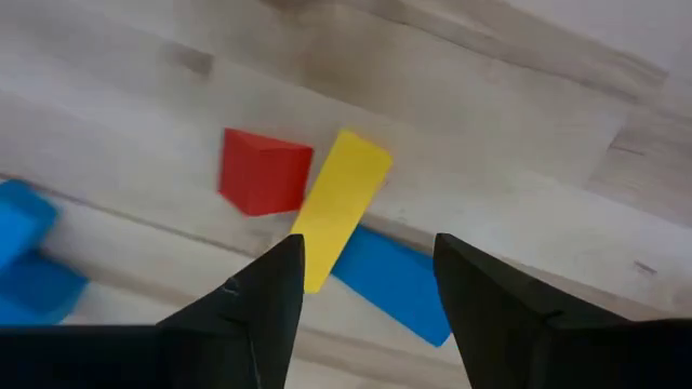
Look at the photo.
(1) Which direction word would mislead someone about where the blue block located at (x=395, y=282) is relative to the red block located at (x=262, y=171), left or right?
Solution: Left.
(2) Turn the picture a quarter turn clockwise: would the red block located at (x=262, y=171) be below or above the blue block located at (x=395, y=282)?
Solution: Above.
(3) If the image is covered over from the bottom upward, is the blue block located at (x=395, y=282) hidden before the yellow bar located at (x=337, y=209)?
Solution: Yes.
(4) If the photo is rotated 90 degrees clockwise, which ends up farther left: the blue block located at (x=395, y=282) or the yellow bar located at (x=337, y=209)?
Solution: The blue block.
